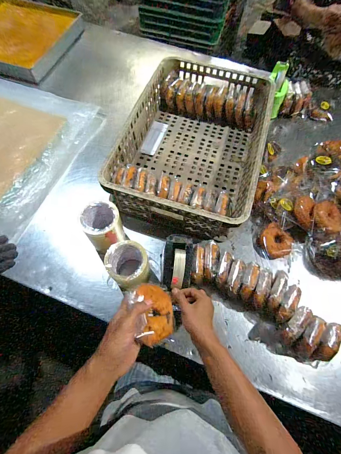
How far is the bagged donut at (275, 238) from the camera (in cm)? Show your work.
Opposite edges: (253, 240), (293, 240)
Physical span ~ 12.2 cm
Span in the image = 293 - 253 = 40 px
Focal length ~ 230 px
Depth = focal length * physical span / span in the image = 230 * 12.2 / 40 = 70.2 cm
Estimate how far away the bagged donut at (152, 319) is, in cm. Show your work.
Opposite edges: (146, 283), (157, 345)
Physical span ~ 11.6 cm
Span in the image = sqrt((157 - 146)**2 + (345 - 283)**2) = 63 px
Depth = focal length * physical span / span in the image = 230 * 11.6 / 63 = 42.3 cm
